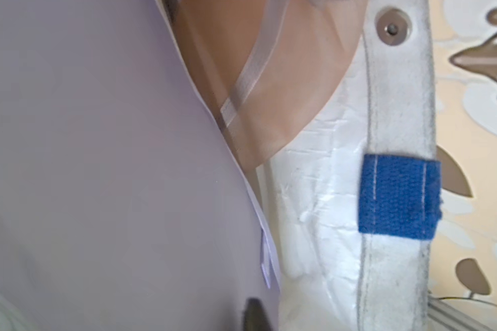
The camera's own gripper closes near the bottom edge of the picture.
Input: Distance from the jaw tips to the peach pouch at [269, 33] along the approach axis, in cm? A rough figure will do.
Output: About 9 cm.
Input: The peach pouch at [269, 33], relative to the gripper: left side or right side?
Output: Right, as far as I can tell.
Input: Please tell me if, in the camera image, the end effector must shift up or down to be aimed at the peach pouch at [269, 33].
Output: Up, in the image.
